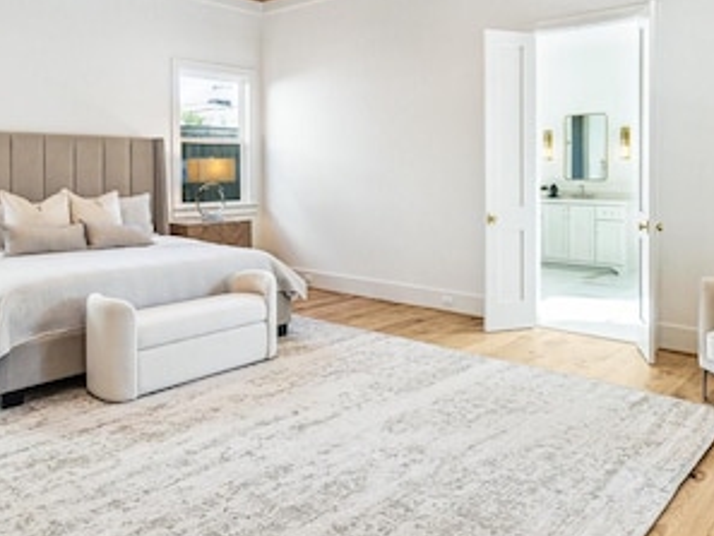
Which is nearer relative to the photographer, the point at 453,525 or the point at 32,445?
the point at 453,525

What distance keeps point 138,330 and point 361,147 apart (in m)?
3.19

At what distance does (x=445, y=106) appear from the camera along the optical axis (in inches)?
214

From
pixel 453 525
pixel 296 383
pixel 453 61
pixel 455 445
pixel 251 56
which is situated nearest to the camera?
pixel 453 525

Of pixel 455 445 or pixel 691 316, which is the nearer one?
pixel 455 445

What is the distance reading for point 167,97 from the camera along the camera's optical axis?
616cm

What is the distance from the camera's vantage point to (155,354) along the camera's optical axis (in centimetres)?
368

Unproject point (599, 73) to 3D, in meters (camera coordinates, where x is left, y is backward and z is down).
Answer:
(-2.84, -7.08, -2.29)

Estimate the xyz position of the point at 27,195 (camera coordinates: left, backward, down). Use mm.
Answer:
(2632, -5298, -618)

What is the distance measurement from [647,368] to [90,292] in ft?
11.1

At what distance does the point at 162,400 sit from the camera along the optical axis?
11.9ft

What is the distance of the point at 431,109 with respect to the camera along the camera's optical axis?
5.52 m

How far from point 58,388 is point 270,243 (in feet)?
11.6

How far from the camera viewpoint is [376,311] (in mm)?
5680

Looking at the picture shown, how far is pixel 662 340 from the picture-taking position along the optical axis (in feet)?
14.3

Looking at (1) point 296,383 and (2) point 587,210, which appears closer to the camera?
(1) point 296,383

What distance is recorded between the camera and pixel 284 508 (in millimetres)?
2513

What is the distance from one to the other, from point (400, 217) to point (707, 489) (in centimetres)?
372

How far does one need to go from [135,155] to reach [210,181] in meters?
0.72

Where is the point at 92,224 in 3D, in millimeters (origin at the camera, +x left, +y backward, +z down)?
(1931, -4848, -353)

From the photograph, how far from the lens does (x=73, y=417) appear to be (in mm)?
3431

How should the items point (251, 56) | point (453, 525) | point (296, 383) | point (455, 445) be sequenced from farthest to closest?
1. point (251, 56)
2. point (296, 383)
3. point (455, 445)
4. point (453, 525)

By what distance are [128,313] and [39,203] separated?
2.33 metres
